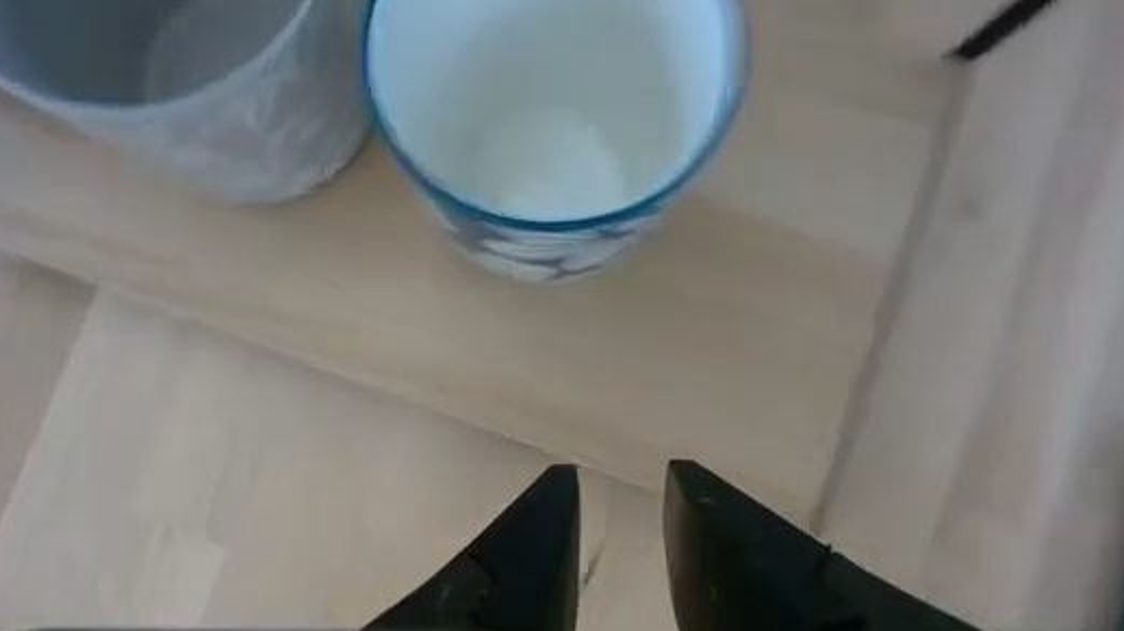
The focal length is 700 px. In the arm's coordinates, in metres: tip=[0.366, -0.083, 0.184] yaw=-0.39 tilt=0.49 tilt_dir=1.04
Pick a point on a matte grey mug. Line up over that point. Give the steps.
Matte grey mug: pixel (192, 72)
Spot straight below the gripper: (536, 484)
Offset right in the picture ≈ -0.131 m
Offset up in the picture ≈ 0.152 m
Picture right, in the arm's axes = (cos(yaw), sin(yaw)) = (cos(-0.39), sin(-0.39)) = (0.925, -0.380)
Picture up, in the arm's axes = (-sin(yaw), cos(yaw)) = (0.380, 0.925)
Move = offset right × picture right + offset up × picture up = -0.131 × (0.925, -0.380) + 0.152 × (0.380, 0.925) = (-0.063, 0.190) m
New position = tip + move = (0.366, -0.083) + (-0.063, 0.190) = (0.303, 0.107) m
Distance to move = √((-0.063)² + 0.190²) = 0.200 m
Lined up before moving (within 0.02 m)? 0.200 ≥ 0.02, so no
